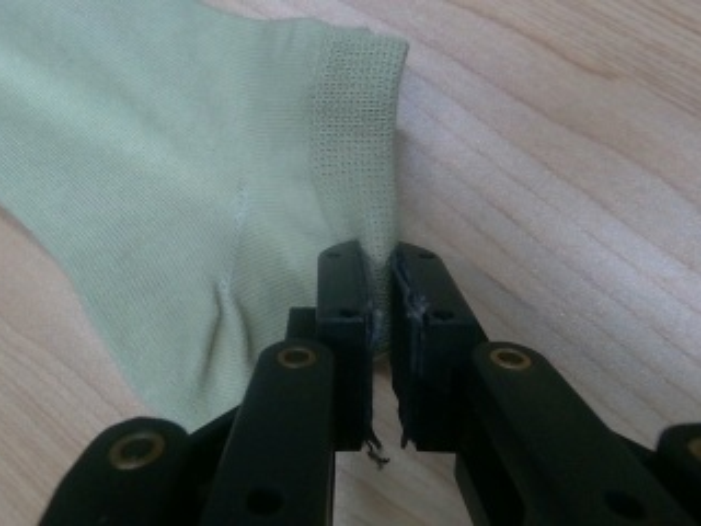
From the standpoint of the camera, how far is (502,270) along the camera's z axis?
11.4cm

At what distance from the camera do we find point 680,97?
0.116m

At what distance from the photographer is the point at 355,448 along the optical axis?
0.078 m

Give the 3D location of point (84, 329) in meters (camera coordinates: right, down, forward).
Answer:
(-0.067, 0.017, 0.116)

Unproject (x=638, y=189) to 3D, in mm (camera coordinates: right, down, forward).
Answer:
(67, -17, 114)

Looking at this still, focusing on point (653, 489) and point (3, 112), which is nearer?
point (653, 489)

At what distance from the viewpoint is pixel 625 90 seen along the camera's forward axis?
11.8 centimetres

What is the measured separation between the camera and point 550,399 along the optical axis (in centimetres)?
6.3

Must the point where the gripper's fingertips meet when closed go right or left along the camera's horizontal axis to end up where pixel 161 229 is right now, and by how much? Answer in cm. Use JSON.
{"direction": "left", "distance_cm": 4.5}

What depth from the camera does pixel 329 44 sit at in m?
0.094

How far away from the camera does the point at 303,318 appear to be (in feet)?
0.279

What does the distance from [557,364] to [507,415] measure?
57 mm

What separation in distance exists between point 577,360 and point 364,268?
0.181ft

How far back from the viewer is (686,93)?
0.382 feet

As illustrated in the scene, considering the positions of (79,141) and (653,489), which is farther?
(79,141)

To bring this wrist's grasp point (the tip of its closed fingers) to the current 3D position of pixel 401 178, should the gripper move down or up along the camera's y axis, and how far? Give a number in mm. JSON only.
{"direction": "up", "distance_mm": 27}

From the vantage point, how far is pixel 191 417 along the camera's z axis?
0.311 feet

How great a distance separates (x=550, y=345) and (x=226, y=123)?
8.8 cm

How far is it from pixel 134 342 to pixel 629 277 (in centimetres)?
11.1

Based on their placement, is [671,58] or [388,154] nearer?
[388,154]

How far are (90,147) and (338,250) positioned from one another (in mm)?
67

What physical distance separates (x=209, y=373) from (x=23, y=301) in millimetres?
66

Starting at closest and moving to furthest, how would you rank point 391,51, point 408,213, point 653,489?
point 653,489 < point 391,51 < point 408,213

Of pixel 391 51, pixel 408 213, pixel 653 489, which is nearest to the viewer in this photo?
pixel 653 489

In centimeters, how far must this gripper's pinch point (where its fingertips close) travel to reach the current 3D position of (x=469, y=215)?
3.1

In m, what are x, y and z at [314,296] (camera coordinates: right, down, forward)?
(-0.007, 0.007, 0.096)

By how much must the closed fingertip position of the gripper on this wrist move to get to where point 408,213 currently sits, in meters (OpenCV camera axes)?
(0.010, -0.018, 0.000)
